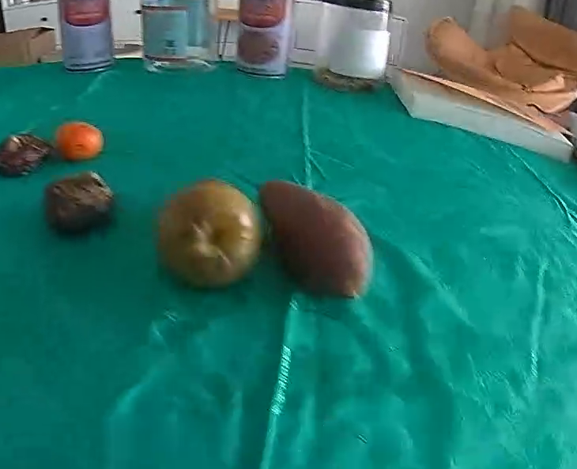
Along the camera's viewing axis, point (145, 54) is 54 cm out.
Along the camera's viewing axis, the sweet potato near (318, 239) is 22 cm out.
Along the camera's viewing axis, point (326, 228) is 22 cm out.
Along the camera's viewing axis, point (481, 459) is 17 cm out.
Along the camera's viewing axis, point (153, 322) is 20 cm out.
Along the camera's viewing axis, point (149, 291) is 22 cm out.
